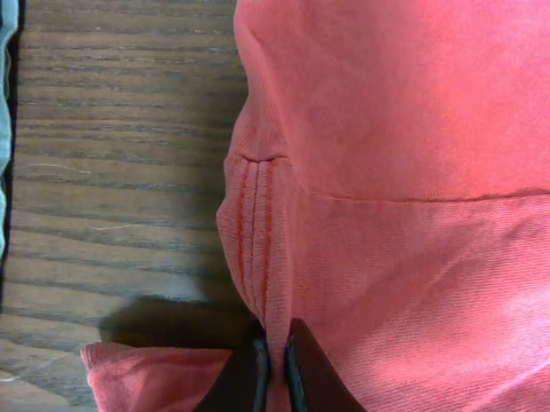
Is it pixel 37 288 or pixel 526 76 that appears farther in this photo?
pixel 37 288

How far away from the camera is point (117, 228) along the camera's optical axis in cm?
13.9

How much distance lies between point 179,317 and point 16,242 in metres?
0.068

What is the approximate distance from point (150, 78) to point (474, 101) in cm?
11.3

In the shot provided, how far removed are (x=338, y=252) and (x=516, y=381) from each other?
73mm

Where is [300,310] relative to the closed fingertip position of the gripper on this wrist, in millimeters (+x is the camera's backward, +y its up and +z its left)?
(-25, 0, -8)

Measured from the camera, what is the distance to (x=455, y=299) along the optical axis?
0.393 ft

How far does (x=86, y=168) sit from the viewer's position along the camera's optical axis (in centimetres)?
13.8

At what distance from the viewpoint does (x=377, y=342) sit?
0.119 meters

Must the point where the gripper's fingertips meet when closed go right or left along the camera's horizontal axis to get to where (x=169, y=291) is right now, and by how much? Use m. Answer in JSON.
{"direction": "left", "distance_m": 0.040}

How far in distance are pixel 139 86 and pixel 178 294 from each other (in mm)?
79

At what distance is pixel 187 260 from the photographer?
0.457 ft

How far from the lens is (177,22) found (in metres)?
0.136

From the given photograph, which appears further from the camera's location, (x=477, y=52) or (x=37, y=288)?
(x=37, y=288)

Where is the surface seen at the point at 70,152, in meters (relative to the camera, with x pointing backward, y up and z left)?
(-0.138, 0.020, 0.076)

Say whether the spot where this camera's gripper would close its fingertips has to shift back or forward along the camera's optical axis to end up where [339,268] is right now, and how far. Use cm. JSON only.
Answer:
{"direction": "forward", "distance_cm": 2.7}

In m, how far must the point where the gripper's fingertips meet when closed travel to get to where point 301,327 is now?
0.014

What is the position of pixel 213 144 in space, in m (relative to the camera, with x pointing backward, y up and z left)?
(-0.137, 0.022, 0.023)

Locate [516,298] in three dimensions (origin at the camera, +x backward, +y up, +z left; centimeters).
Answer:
(-11.9, -3.0, -7.9)

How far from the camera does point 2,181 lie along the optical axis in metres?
0.136

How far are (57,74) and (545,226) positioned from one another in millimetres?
180

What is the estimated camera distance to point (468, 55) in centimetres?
12.0

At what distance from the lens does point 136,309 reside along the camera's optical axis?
14.0 cm

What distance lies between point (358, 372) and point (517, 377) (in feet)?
0.175
